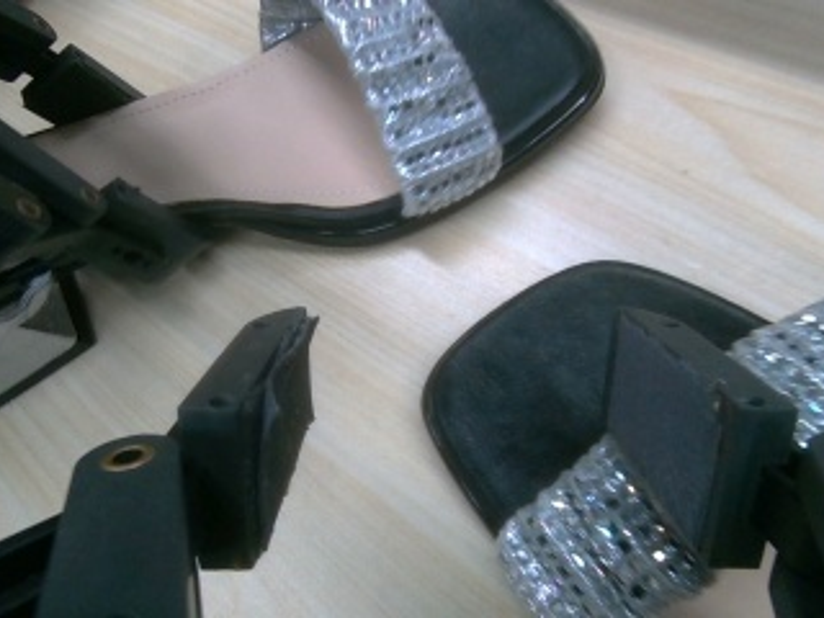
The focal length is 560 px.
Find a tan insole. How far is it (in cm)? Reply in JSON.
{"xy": [263, 135], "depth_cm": 18.6}
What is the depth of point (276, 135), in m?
0.186
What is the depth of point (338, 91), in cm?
18.9
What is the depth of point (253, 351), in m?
0.082
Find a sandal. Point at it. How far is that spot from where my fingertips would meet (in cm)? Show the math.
Where the fingertips would meet: at (452, 342), depth ≈ 11.2 cm
Sandal: at (297, 160), depth ≈ 18.2 cm
Ahead = object depth - fingertip depth = 18.2 - 11.2 = 7.0 cm
Right of the fingertips ≈ -4.5 cm
Down from the fingertips ≈ -5.5 cm
Total distance = √(ahead² + right² + down²) = √(7.0² + (-4.5)² + (-5.5)²) = 10.0 cm
